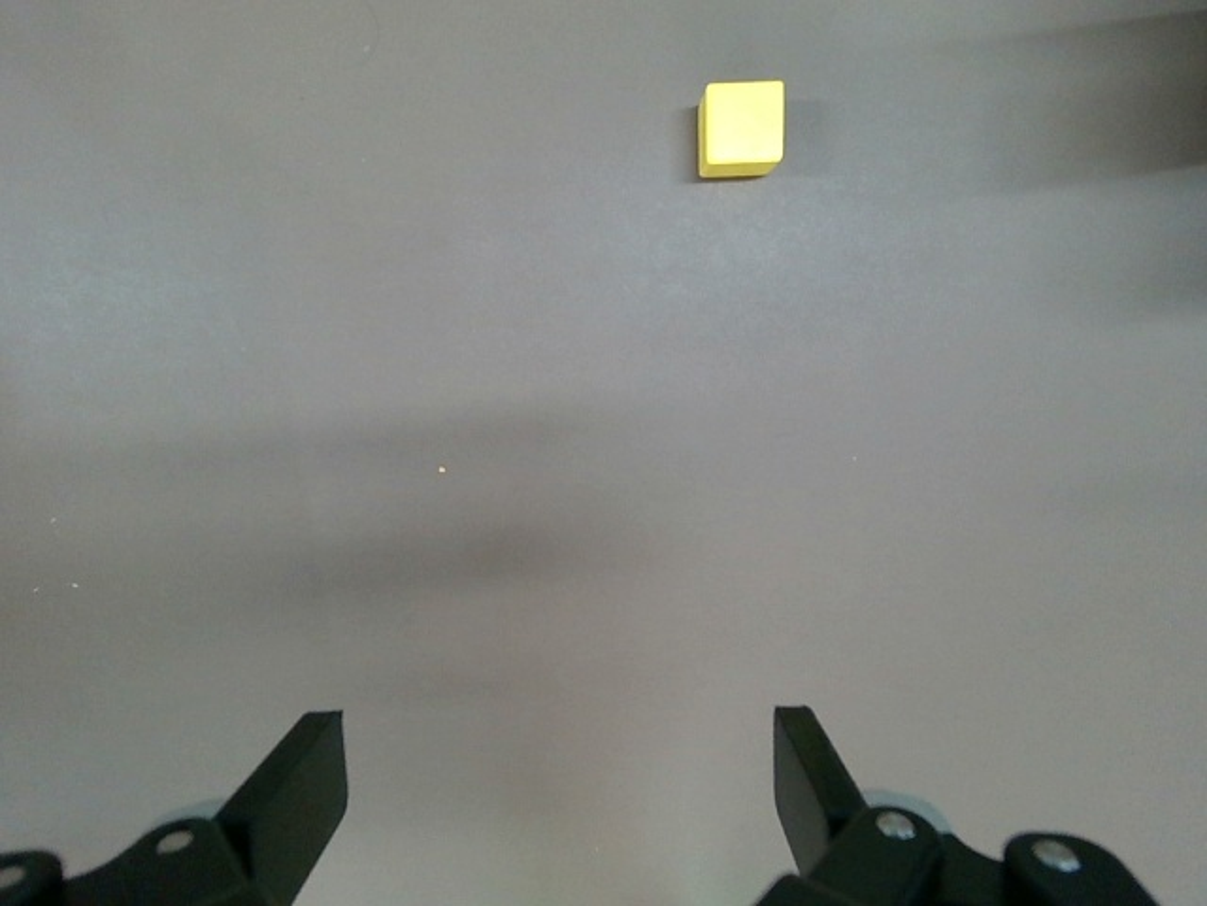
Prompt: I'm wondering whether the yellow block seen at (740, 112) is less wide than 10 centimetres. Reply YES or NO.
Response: YES

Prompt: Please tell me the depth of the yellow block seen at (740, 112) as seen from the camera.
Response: Looks like 46.3 centimetres.

